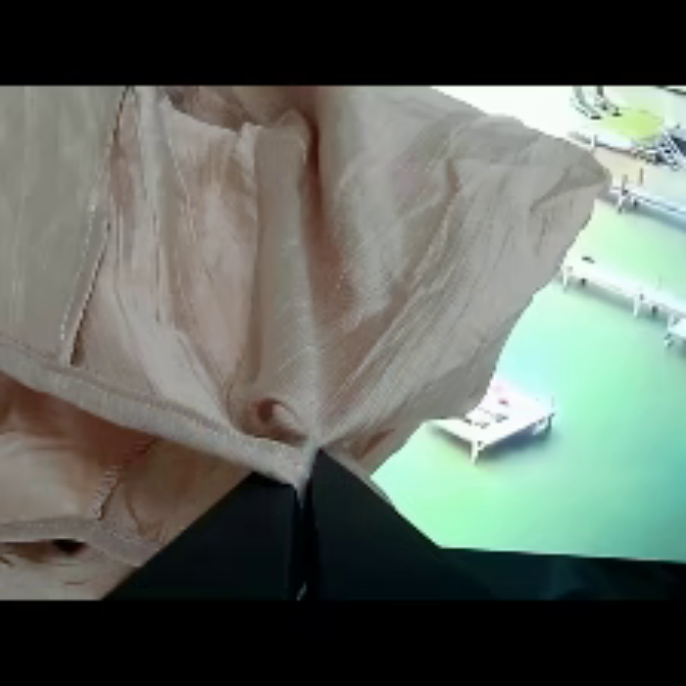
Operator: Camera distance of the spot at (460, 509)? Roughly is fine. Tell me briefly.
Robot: 398 mm or so.
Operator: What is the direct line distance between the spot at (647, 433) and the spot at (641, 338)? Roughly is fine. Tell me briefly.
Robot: ~54 mm
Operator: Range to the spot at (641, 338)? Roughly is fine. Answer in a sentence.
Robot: That's 401 mm.
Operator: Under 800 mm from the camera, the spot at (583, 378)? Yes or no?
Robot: yes
